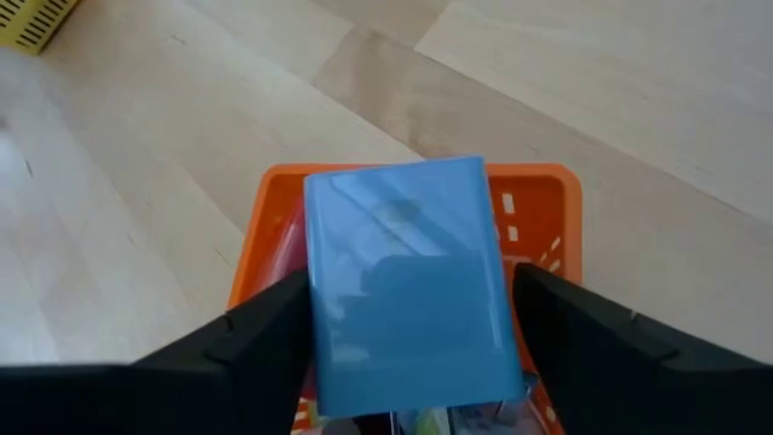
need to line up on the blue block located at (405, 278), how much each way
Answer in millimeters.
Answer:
The in-plane displacement between the gripper axis and the blue block located at (405, 278) amounts to 6 mm to the left and 12 mm up.
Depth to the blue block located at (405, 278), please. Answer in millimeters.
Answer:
The camera sees the blue block located at (405, 278) at a depth of 87 mm.
